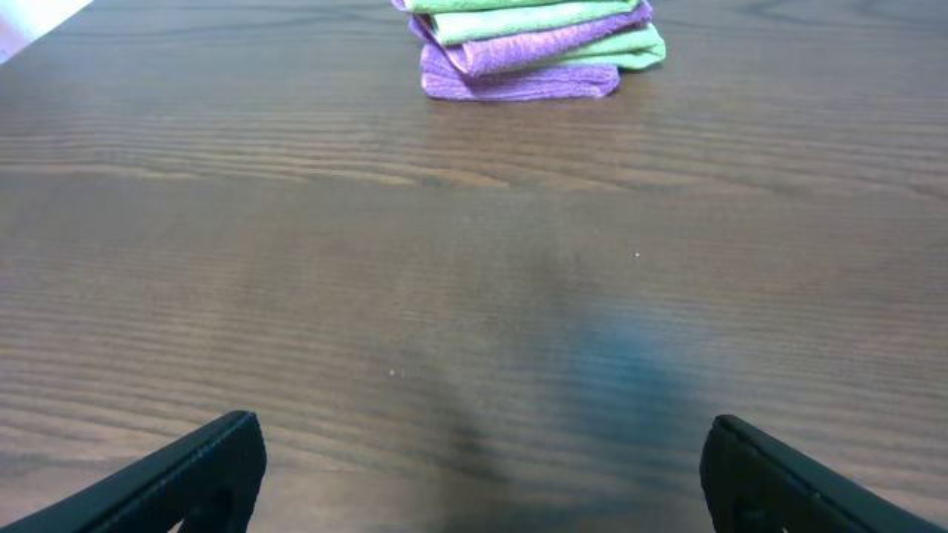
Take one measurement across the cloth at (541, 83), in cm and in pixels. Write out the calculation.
Real size ~ 14.1 cm
Edge pixels: (422, 69), (609, 92)
Size in the image = sqrt((609 - 422)**2 + (92 - 69)**2) = 188 px
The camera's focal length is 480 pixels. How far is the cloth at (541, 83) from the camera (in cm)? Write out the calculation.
Depth = focal length * real size / size in the image = 480 * 14.1 / 188 = 36.0 cm
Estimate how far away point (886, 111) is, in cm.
32.8
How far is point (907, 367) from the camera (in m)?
0.215
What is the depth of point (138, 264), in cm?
29.3
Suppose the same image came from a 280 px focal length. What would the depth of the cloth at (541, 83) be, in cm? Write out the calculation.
Depth = focal length * real size / size in the image = 280 * 14.1 / 188 = 21.0 cm
